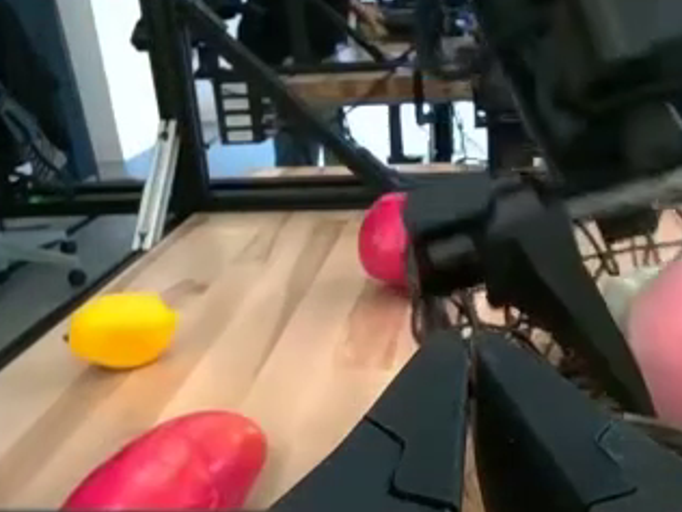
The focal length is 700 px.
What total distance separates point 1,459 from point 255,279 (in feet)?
0.835

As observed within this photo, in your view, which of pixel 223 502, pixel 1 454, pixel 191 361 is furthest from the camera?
pixel 191 361

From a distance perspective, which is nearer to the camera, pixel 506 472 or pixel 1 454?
pixel 506 472

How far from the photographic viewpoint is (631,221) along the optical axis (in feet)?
0.871

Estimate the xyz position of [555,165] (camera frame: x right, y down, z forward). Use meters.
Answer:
(0.082, -0.035, 0.262)

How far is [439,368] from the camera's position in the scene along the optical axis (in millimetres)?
88

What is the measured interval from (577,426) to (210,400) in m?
0.397

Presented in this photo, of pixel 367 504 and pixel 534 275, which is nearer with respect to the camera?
pixel 367 504

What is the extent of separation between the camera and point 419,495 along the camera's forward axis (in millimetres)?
59

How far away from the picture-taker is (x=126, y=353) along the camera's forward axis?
1.590 ft

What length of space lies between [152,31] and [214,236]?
22.3cm

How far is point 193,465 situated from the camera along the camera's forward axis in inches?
12.10

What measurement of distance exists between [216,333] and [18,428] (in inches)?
5.70

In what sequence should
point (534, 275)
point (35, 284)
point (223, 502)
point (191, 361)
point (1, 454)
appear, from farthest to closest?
point (35, 284), point (191, 361), point (1, 454), point (223, 502), point (534, 275)

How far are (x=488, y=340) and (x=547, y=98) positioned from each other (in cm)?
18.4

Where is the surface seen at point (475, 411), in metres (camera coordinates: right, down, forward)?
(0.018, 0.021, 0.092)

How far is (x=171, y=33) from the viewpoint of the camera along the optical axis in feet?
2.455

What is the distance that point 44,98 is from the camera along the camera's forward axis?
9.276 feet

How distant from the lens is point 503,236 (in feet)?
0.750

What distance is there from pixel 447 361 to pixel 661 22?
164 mm

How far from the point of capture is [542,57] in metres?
0.258

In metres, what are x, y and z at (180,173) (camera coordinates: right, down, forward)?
(-0.173, -0.089, 0.790)

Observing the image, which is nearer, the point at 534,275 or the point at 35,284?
the point at 534,275
